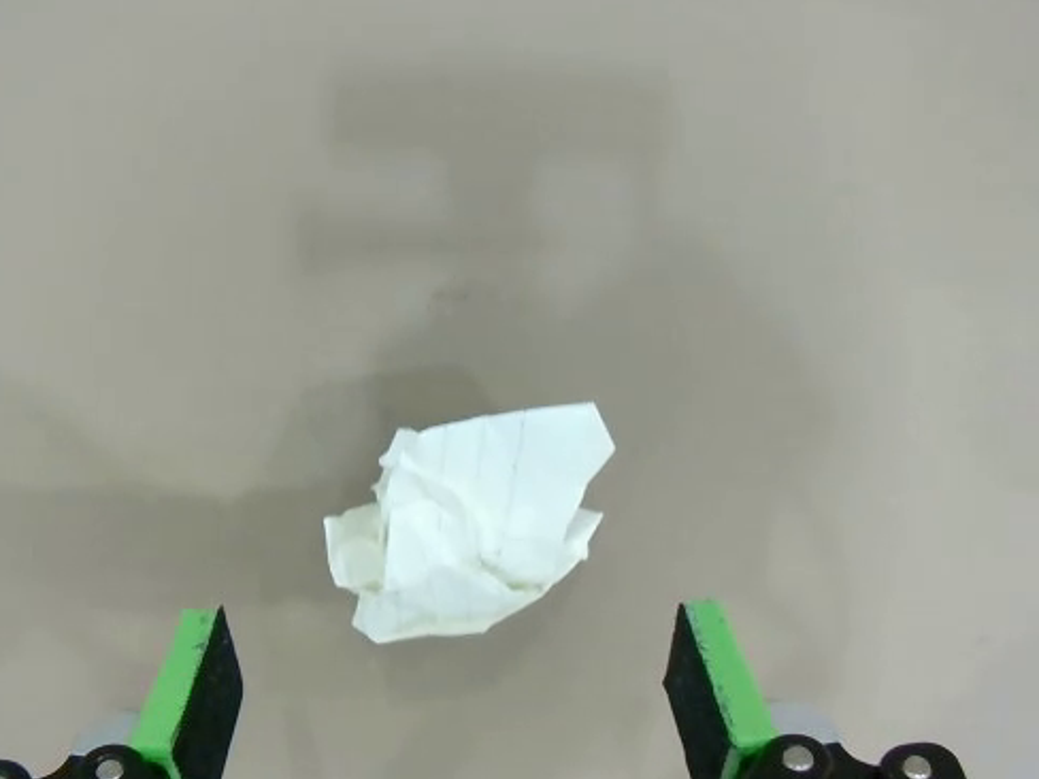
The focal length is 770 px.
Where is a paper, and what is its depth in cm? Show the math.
Location: (475, 524)
Endpoints: (458, 422), (489, 626)
Size in pixels = √((489 − 458)² + (626 − 422)²) = 206 px
Real size ≈ 4.4 cm
Distance = focal length × real size ÷ size in pixels = 770 × 4.4 ÷ 206 = 16.4 cm
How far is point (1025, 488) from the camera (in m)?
0.189
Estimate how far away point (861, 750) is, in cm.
20.7
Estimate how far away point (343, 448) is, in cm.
18.5
